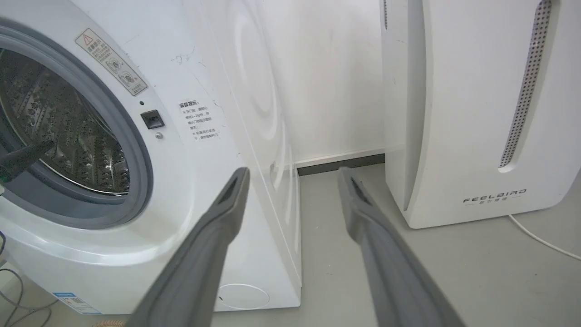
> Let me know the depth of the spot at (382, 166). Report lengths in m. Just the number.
0.850
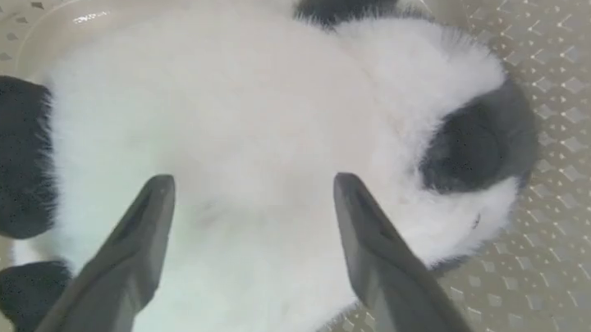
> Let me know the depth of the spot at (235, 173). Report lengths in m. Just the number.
0.125
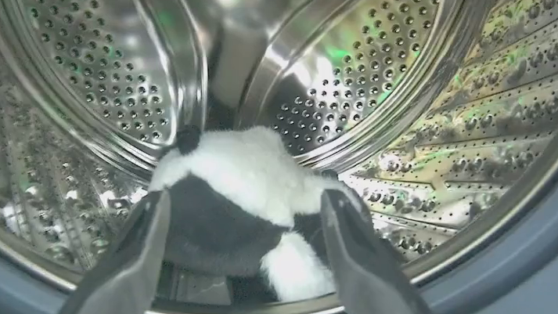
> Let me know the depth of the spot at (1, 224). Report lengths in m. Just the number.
0.193
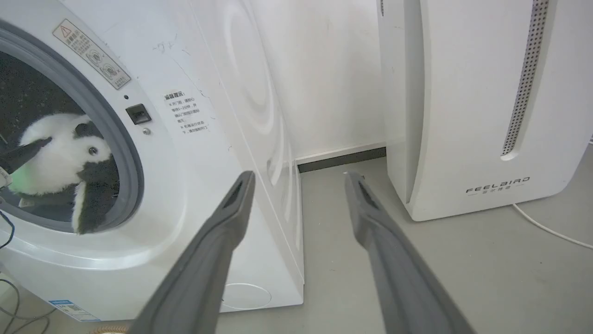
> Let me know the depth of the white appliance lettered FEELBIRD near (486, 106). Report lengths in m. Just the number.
0.395
